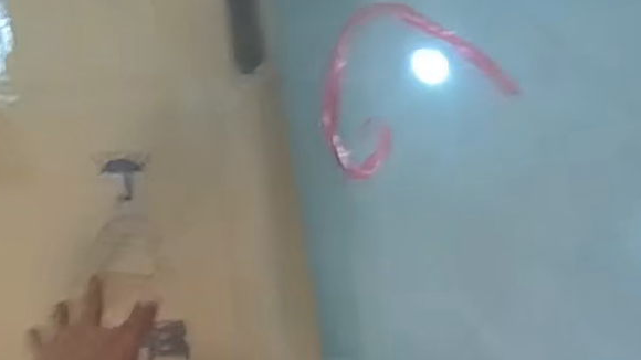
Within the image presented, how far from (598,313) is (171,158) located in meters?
0.55

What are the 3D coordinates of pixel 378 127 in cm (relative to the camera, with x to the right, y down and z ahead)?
(6.0, -5.5, 70.8)

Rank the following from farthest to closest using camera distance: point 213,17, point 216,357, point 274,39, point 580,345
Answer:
point 580,345, point 274,39, point 216,357, point 213,17

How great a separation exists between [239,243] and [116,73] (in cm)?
18.6

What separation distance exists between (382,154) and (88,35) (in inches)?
12.27

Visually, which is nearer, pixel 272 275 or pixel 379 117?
pixel 272 275

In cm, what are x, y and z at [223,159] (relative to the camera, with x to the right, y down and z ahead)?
(-8.5, -1.8, 58.5)

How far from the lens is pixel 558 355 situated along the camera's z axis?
0.81 m

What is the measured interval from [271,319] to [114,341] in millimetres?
171

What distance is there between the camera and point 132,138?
22.91 inches

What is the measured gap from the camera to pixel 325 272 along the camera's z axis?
30.42 inches

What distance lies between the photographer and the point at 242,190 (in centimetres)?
59.5

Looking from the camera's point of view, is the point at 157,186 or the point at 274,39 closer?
the point at 157,186

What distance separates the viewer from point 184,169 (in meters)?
0.59

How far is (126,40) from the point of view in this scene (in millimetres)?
562

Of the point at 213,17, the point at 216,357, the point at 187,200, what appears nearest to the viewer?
the point at 213,17

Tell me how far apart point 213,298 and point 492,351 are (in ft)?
1.17

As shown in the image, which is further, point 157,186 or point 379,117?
point 379,117

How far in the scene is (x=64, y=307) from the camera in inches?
24.13

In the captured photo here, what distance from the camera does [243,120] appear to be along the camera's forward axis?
57.3 centimetres

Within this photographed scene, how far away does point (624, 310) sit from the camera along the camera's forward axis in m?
0.81

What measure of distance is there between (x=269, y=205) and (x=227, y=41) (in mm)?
148

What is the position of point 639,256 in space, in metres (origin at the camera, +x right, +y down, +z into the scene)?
(0.376, 0.091, 0.806)
